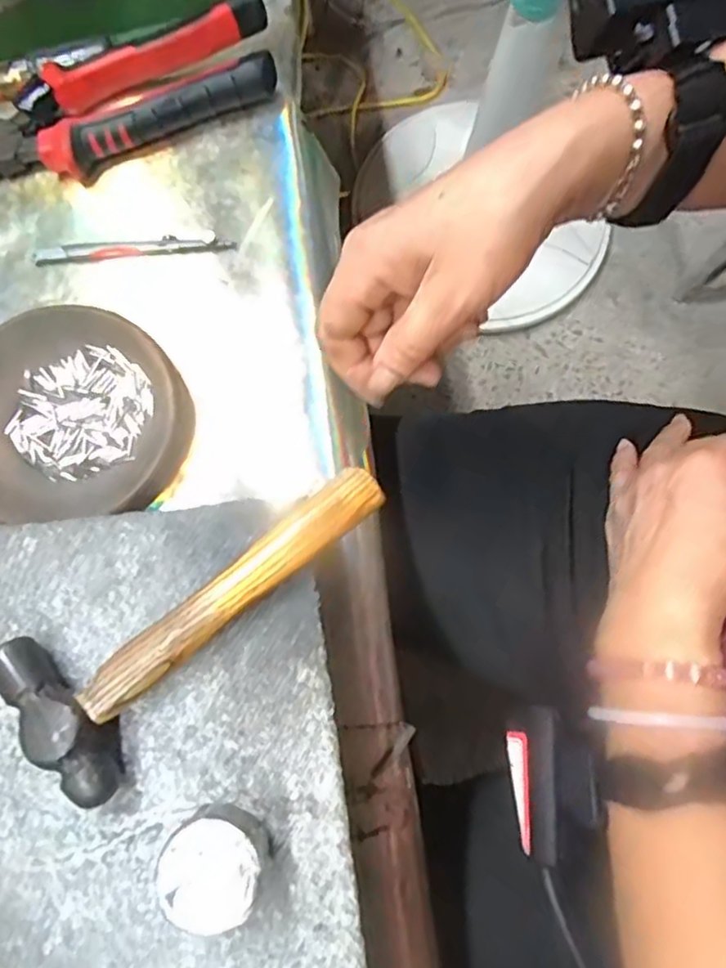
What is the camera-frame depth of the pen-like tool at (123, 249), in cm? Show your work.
Edge pixels: (33, 257), (234, 241)
Real size across the view: about 10.8 cm
Size in the image = sqrt((234 - 33)^2 + (257 - 241)^2) = 202 px
Focal length: about 660 px
Depth = focal length * real size / size in the image = 660 * 10.8 / 202 = 35.3 cm
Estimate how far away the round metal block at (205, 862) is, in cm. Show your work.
Edge pixels: (212, 804), (212, 936)
Real size across the view: about 4.5 cm
Size in the image = 936 - 804 = 132 px
Depth = focal length * real size / size in the image = 660 * 4.5 / 132 = 22.5 cm
